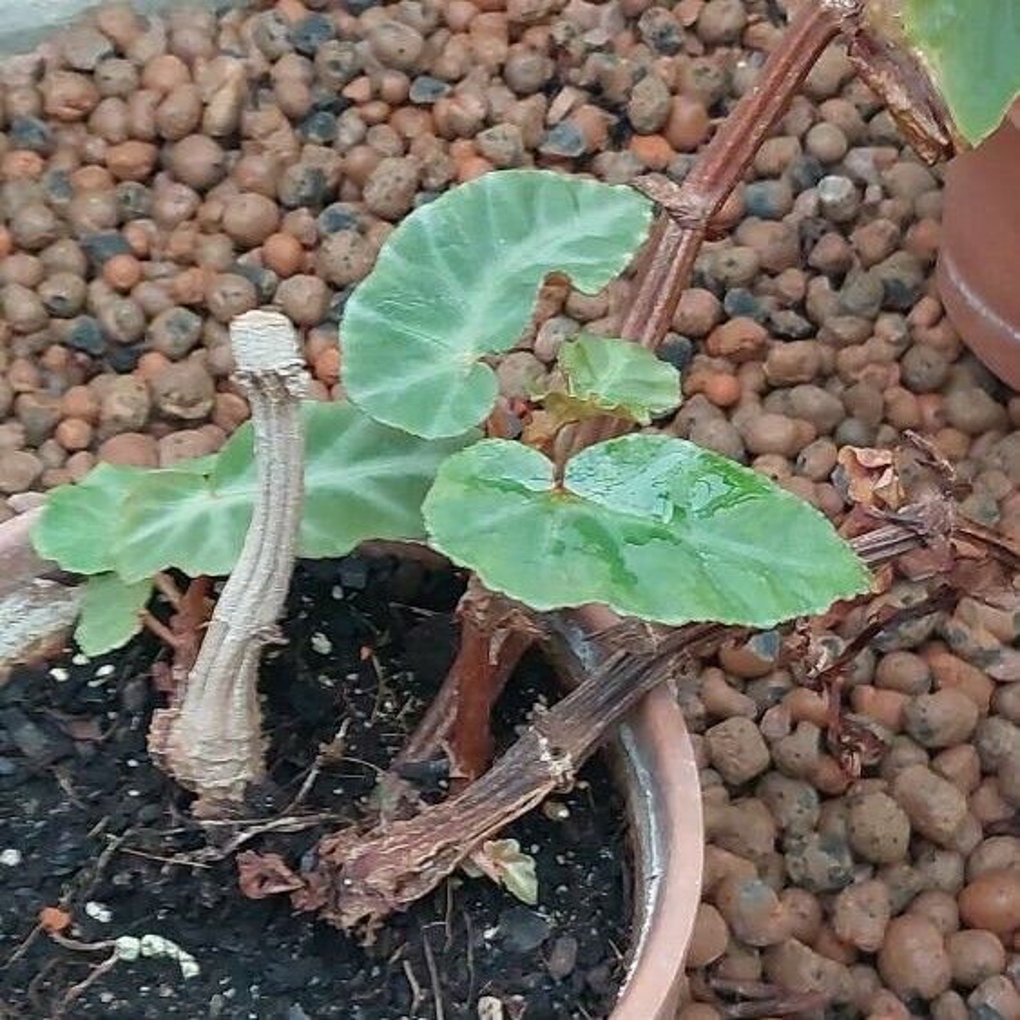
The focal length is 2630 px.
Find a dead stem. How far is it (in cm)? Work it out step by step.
Position in the image: (522, 769)
Edges: (299, 904), (914, 508)
Apparent size = √((914 - 299)² + (904 - 508)²) = 731 px
Real size ≈ 14.7 cm
Depth = focal length × real size / apparent size = 2630 × 14.7 / 731 = 52.9 cm
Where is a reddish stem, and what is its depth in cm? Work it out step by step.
Position in the image: (479, 696)
Edges: (459, 789), (497, 631)
Apparent size = √((497 - 459)² + (789 - 631)²) = 163 px
Real size ≈ 3.3 cm
Depth = focal length × real size / apparent size = 2630 × 3.3 / 163 = 53.2 cm
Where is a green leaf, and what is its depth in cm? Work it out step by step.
Position in the image: (638, 533)
Edges: (428, 500), (863, 566)
Apparent size = √((863 - 428)² + (566 - 500)²) = 440 px
Real size ≈ 8.0 cm
Depth = focal length × real size / apparent size = 2630 × 8.0 / 440 = 47.8 cm
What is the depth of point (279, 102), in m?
0.800
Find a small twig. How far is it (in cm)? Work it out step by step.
Position in the image: (763, 999)
Edges: (711, 988), (825, 1004)
Apparent size = √((825 - 711)² + (1004 - 988)²) = 115 px
Real size ≈ 2.8 cm
Depth = focal length × real size / apparent size = 2630 × 2.8 / 115 = 64.0 cm
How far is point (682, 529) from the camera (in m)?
0.488
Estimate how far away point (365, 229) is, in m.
0.778
